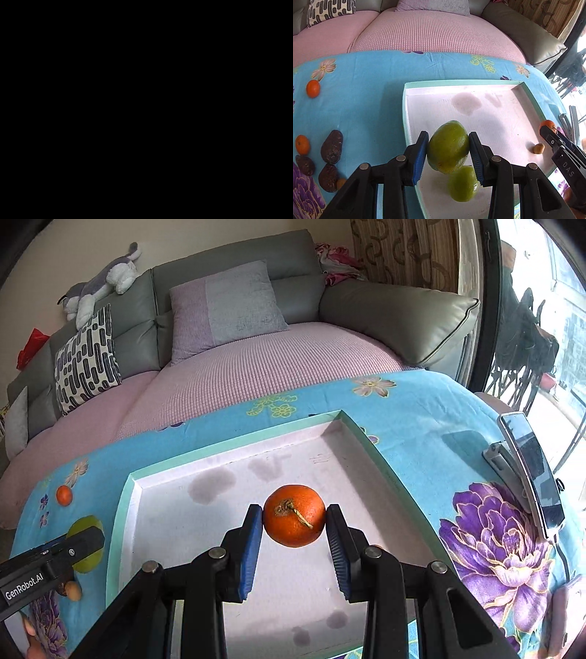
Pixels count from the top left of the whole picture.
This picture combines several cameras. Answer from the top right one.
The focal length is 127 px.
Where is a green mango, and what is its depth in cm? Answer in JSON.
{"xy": [448, 146], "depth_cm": 9.7}
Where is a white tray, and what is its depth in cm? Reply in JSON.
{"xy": [496, 117], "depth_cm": 22.7}
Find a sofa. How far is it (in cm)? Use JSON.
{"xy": [424, 35], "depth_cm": 34.9}
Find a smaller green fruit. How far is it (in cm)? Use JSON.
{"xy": [463, 184], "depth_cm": 11.8}
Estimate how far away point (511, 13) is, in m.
0.576
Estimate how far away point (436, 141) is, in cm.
10.2
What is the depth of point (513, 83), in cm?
27.2
